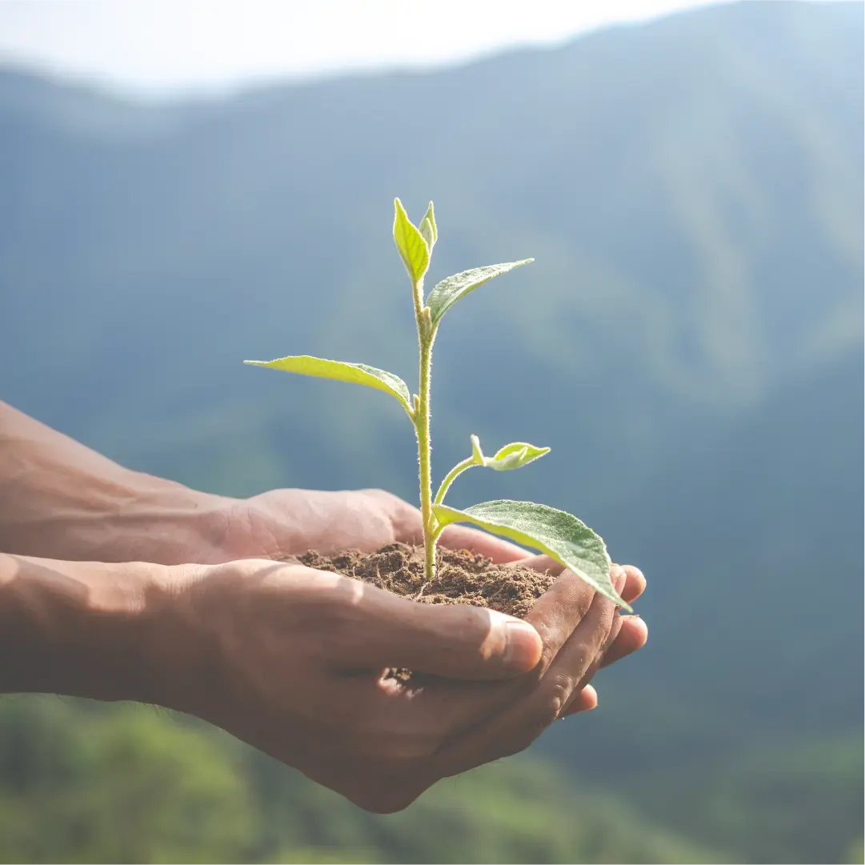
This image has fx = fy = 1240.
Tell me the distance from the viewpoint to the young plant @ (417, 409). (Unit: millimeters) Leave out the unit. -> 415
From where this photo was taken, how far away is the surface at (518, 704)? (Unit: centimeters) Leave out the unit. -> 37.7
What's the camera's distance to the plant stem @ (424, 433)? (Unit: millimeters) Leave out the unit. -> 415
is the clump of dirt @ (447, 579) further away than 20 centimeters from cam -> yes
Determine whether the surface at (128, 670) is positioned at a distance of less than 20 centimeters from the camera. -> no
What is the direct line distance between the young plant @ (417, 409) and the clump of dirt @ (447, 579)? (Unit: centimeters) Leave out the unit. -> 6.0
